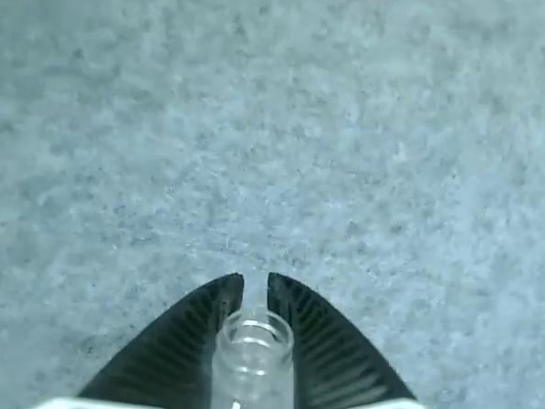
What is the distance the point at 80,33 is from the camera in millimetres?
142

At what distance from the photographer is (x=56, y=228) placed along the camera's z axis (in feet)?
0.487

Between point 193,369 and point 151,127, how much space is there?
90 mm

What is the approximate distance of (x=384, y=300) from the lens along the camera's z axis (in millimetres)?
168

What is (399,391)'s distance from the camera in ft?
0.267

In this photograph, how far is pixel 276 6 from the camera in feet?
0.490

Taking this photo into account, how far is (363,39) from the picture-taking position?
0.154 m

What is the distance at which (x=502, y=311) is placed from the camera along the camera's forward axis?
175 millimetres

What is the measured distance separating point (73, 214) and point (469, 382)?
175mm

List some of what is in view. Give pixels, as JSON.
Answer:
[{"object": "clear open bottle", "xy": [254, 339]}]

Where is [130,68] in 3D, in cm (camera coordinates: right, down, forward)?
(-5.0, -4.8, 14.5)

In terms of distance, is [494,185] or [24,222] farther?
[494,185]

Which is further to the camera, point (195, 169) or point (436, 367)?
point (436, 367)

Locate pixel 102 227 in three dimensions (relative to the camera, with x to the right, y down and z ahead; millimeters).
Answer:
(-61, 8, 150)

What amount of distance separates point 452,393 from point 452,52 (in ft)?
0.468

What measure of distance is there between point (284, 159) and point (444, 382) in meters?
0.118

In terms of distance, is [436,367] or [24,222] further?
[436,367]

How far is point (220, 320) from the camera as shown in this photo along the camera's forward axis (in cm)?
10.5
